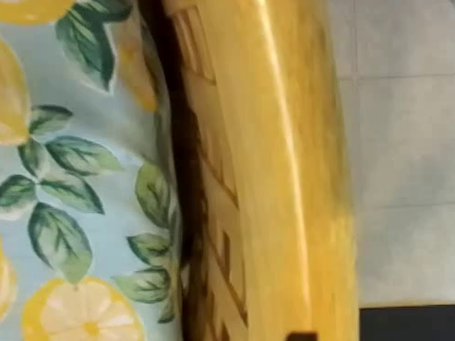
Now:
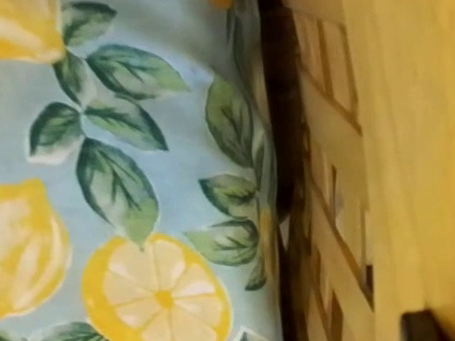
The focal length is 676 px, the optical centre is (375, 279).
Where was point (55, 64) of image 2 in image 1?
[20, 147]
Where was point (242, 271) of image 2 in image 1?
[156, 307]
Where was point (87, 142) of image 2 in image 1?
[39, 205]
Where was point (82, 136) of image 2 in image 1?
[35, 201]
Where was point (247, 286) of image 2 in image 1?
[160, 319]
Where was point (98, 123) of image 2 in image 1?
[49, 192]
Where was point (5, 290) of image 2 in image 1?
out of view
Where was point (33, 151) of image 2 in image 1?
out of view
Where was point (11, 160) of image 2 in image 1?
out of view
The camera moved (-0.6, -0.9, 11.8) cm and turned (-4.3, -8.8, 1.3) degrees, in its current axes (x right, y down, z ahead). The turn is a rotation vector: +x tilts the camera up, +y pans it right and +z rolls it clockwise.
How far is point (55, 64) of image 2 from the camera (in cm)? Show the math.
Same point in image 1: (20, 147)
Lens distortion: small
With the camera's turn undone = (20, 147) rotated by (4.3, 8.8, -1.3) degrees = (136, 110)
Shift in x = 136 - 55 = 81 px
Pixels from centre = 136 - 375 = -239 px
Depth = (focal length · move right - pixels from centre · move ahead) / shift = (676 · (-0.6) - (-239) · 11.8) / 81 = (-405.6 - (-2820.2)) / 81 = 2414.6 / 81 = 29.8 cm
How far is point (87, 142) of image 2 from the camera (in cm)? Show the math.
Same point in image 1: (39, 205)
Lens distortion: small
With the camera's turn undone = (39, 205) rotated by (4.3, 8.8, -1.3) degrees = (155, 165)
Shift in x = 155 - 87 = 68 px
Pixels from centre = 155 - 375 = -220 px
Depth = (focal length · move right - pixels from centre · move ahead) / shift = (676 · (-0.6) - (-220) · 11.8) / 68 = (-405.6 - (-2596)) / 68 = 2190.4 / 68 = 32.2 cm
